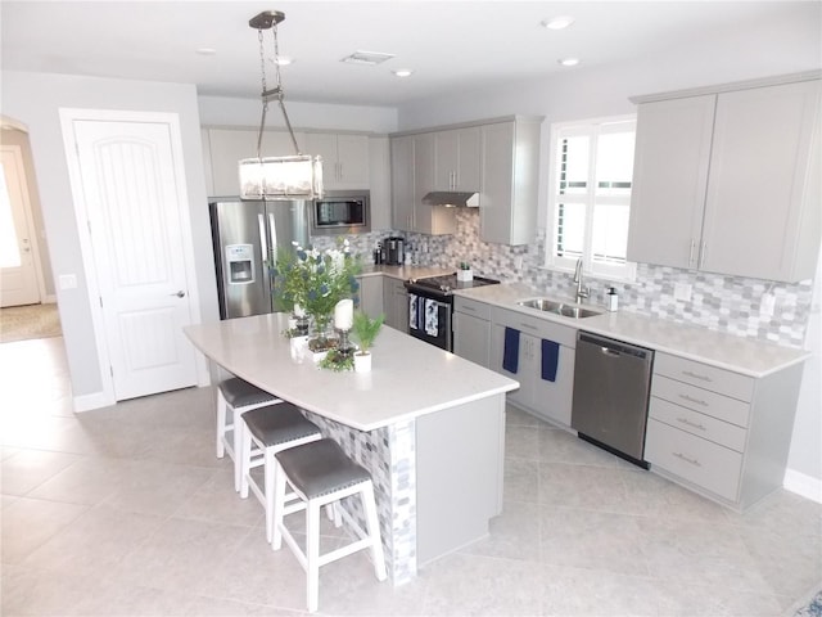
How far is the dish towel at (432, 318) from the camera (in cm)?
516.0
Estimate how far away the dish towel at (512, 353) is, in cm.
437.9
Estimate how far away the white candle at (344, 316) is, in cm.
286.6
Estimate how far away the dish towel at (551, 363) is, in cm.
405.5
